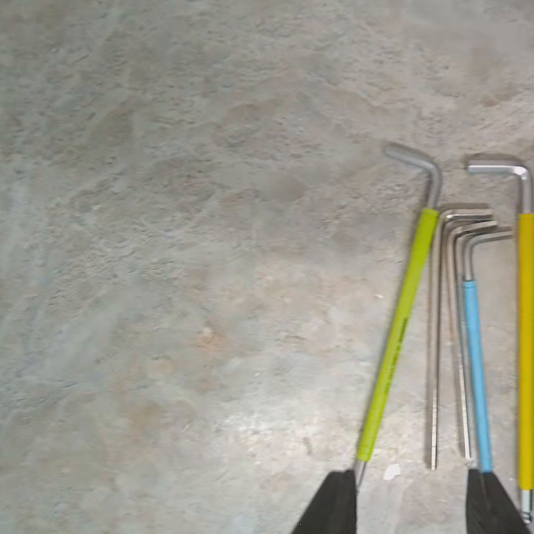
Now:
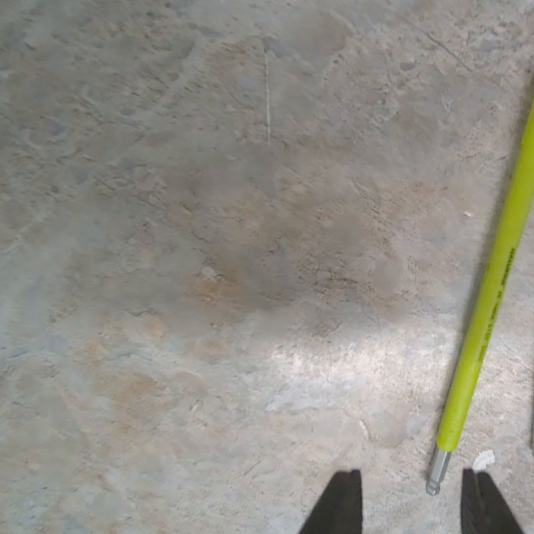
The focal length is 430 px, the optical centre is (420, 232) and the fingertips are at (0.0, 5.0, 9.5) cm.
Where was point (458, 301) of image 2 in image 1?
[373, 353]
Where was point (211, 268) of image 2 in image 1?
[209, 328]
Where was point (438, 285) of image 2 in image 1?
[359, 342]
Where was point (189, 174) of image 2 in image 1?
[201, 268]
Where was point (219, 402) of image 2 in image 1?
[204, 423]
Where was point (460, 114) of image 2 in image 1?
[373, 235]
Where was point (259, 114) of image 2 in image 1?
[248, 233]
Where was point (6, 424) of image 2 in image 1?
[51, 437]
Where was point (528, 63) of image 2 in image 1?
[414, 206]
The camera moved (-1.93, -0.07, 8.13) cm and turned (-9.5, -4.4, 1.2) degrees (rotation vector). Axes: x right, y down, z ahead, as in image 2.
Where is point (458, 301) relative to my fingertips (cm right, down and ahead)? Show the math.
Same point in image 1: (373, 353)
Lens distortion: small
With the camera's turn undone = (373, 353) rotated by (9.5, 4.4, -1.2) degrees = (409, 279)
Disparity in x = 409 - 458 = -49 px
Pixels from centre = 409 - 420 = -11 px
Depth = (focal length * move right - pixels from centre * move ahead) / disparity = (430 * (-1.93) - (-11) * 8.13) / (-49) = (-829.9 - (-89.43)) / (-49) = -740.47 / (-49) = 15.1 cm
Right of the camera ~ 1.3 cm
Down from the camera ~ 2.2 cm
Offset = (right, down, depth) - fingertips = (1.3, 2.2, 15.1) - (0.0, 5.0, 9.5) = (1.3, -2.8, 5.6) cm
Between the fingers? no
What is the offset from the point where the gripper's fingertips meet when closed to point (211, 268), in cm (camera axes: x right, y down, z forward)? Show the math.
Same point in image 1: (209, 328)
Lens distortion: small
With the camera's turn undone = (209, 328) rotated by (9.5, 4.4, -1.2) degrees = (254, 257)
Disparity in x = 254 - 211 = 43 px
Pixels from centre = 254 - 420 = -166 px
Depth = (focal length * move right - pixels from centre * move ahead) / disparity = (430 * (-1.93) - (-166) * 8.13) / 43 = (-829.9 - (-1349.58)) / 43 = 519.68 / 43 = 12.1 cm
Right of the camera = (x - centre x) * depth / focal length = (211 - 420) * 12.1 / 430 = -5.9 cm
Down from the camera = (y - centre y) * depth / focal length = (268 - 232) * 12.1 / 430 = 1.0 cm
Offset = (right, down, depth) - fingertips = (-5.9, 1.0, 12.1) - (0.0, 5.0, 9.5) = (-5.9, -4.0, 2.6) cm
Between the fingers? no
